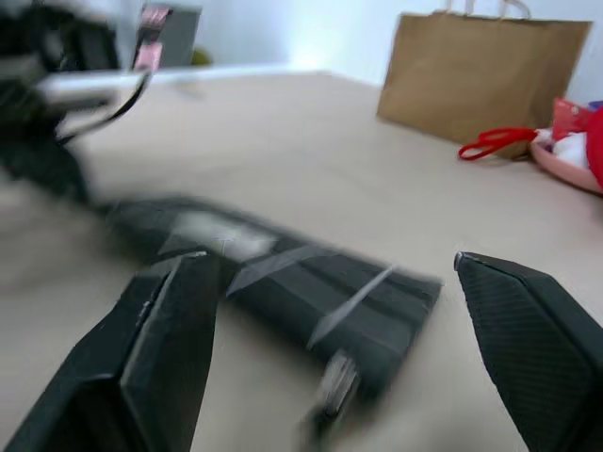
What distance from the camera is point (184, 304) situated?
0.235 ft

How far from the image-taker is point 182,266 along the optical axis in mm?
78

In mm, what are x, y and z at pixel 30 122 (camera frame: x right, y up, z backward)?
(-157, 59, -218)

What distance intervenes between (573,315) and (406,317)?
0.364 ft

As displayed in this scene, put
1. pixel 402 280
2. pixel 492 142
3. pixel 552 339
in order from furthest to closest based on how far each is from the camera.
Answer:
pixel 492 142
pixel 402 280
pixel 552 339

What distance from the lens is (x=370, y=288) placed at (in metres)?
0.190

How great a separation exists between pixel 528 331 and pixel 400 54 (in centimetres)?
57.4

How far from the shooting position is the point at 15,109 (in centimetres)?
21.2

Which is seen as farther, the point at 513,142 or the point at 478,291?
the point at 513,142

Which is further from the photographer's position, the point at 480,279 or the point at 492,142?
the point at 492,142

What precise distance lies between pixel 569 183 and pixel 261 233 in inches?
15.39

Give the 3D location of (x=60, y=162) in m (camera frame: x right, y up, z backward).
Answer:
(-0.145, 0.037, -0.227)

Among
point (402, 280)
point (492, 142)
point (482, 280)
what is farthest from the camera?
point (492, 142)

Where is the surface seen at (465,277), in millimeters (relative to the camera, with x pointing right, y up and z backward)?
(45, -14, -98)

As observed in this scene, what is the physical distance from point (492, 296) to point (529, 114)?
0.486 meters

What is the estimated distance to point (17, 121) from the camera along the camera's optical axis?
0.701ft

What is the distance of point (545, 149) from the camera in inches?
18.37

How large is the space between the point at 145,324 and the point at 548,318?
70mm

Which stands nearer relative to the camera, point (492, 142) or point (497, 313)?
point (497, 313)

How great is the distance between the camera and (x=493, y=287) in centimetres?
8.3

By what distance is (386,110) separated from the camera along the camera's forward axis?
59.7cm

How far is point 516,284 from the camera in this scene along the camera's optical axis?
0.074m

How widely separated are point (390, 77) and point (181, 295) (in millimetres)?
587
